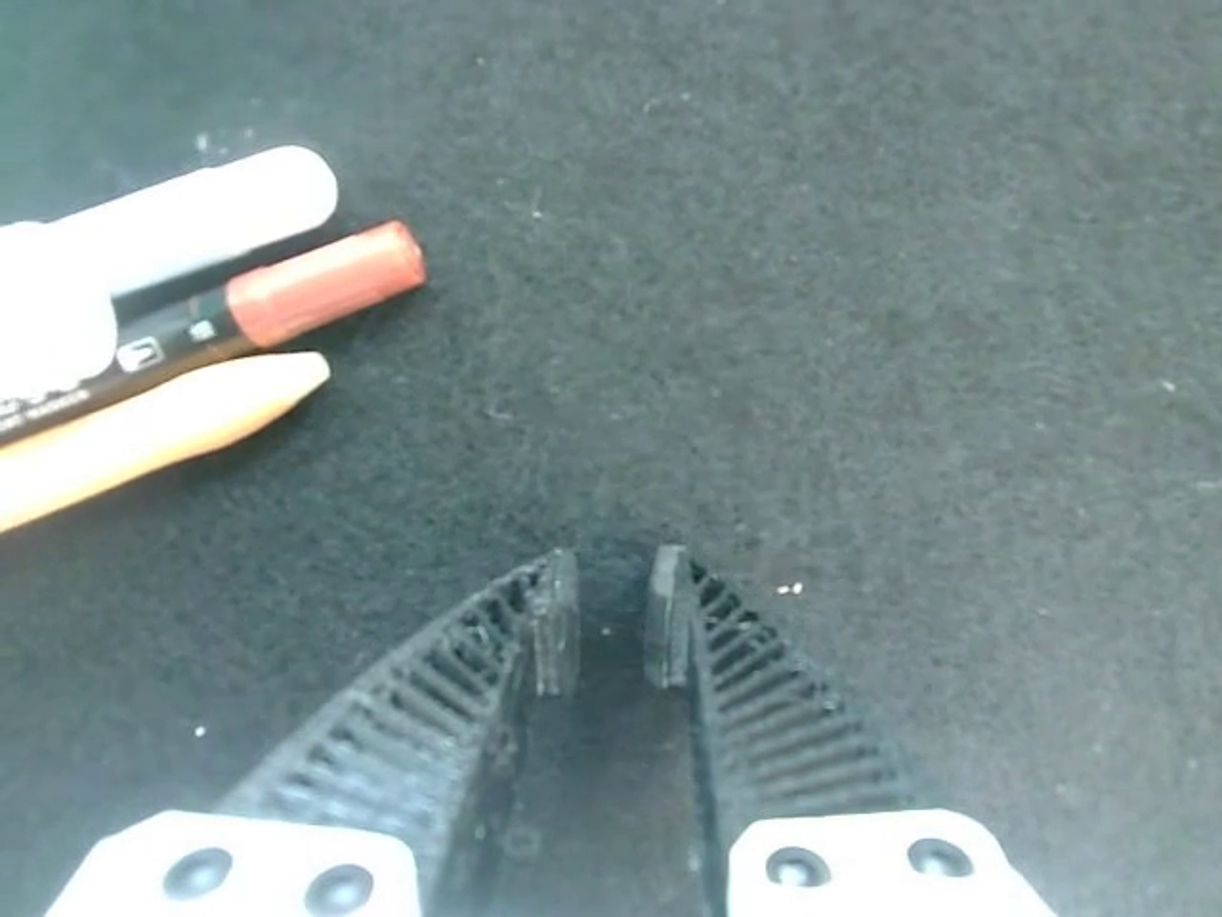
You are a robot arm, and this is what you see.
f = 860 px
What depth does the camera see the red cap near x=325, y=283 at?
Around 13.1 centimetres.
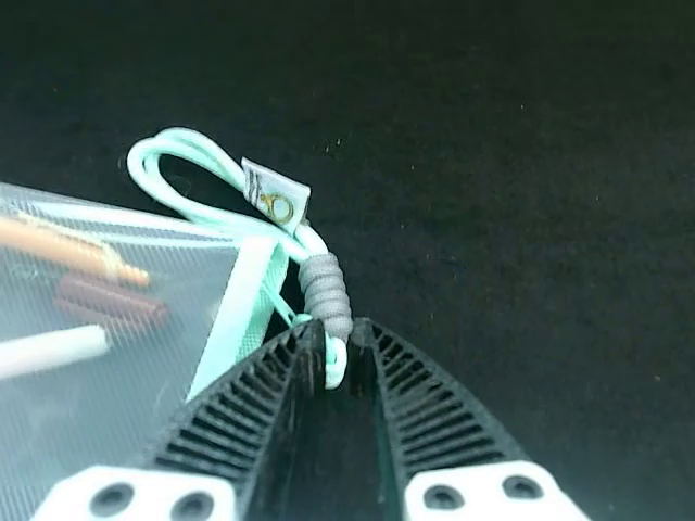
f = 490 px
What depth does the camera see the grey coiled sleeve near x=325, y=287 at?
Around 16.5 centimetres.
